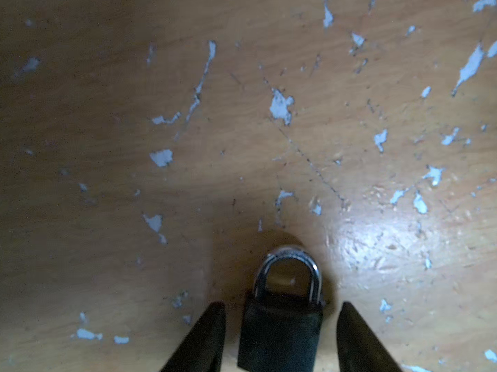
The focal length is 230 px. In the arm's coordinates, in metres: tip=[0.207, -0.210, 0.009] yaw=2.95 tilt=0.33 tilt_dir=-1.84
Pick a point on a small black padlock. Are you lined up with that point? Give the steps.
Small black padlock: at (279, 332)
Spot straight below the gripper: (277, 319)
Offset right in the image ≈ 0.000 m
Offset up in the image ≈ -0.002 m
Image right, in the arm's axes = (cos(yaw), sin(yaw)) = (cos(2.95), sin(2.95)) = (-0.982, 0.190)
Image up, in the arm's axes = (-sin(yaw), cos(yaw)) = (-0.190, -0.982)
Move = offset right · image right + offset up · image up = 0.000 · (-0.982, 0.190) + (-0.002) · (-0.190, -0.982) = (0.000, 0.002) m
Target = tip + move = (0.207, -0.210) + (0.000, 0.002) = (0.207, -0.208) m
Distance to move = √(0.000² + 0.002²) = 0.002 m
Lined up (within 0.02 m)? 0.002 < 0.02, so yes
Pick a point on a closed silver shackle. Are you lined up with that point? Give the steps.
Closed silver shackle: at (290, 260)
Spot straight below the gripper: (277, 319)
Offset right in the image ≈ 0.005 m
Offset up in the image ≈ 0.020 m
Image right, in the arm's axes = (cos(yaw), sin(yaw)) = (cos(2.95), sin(2.95)) = (-0.982, 0.190)
Image up, in the arm's axes = (-sin(yaw), cos(yaw)) = (-0.190, -0.982)
Move = offset right · image right + offset up · image up = 0.005 · (-0.982, 0.190) + 0.020 · (-0.190, -0.982) = (-0.009, -0.019) m
Target = tip + move = (0.207, -0.210) + (-0.009, -0.019) = (0.198, -0.229) m
Distance to move = √((-0.009)² + (-0.019)²) = 0.021 m
Lined up (within 0.02 m)? 0.021 ≥ 0.02, so no
